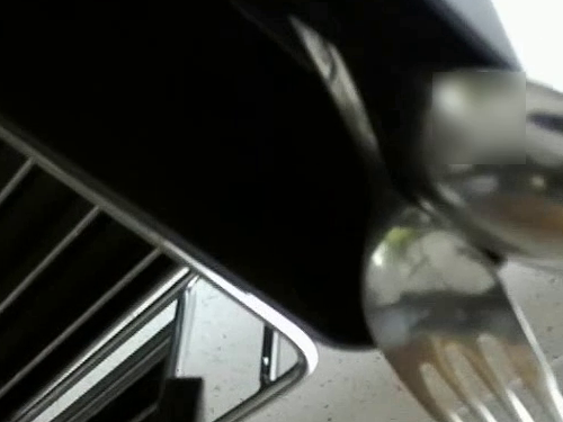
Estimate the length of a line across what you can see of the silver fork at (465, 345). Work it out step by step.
Actual size ≈ 2.4 cm
Edges: (402, 379), (522, 316)
Size in the image = √((522 - 402)² + (379 - 316)²) = 136 px
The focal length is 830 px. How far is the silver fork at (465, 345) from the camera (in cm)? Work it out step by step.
Depth = focal length · actual size / size in the image = 830 · 2.4 / 136 = 14.6 cm
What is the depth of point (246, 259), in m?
0.146
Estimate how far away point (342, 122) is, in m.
0.143
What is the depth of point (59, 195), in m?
0.270
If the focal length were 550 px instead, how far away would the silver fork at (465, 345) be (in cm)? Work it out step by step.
Depth = focal length · actual size / size in the image = 550 · 2.4 / 136 = 9.7 cm
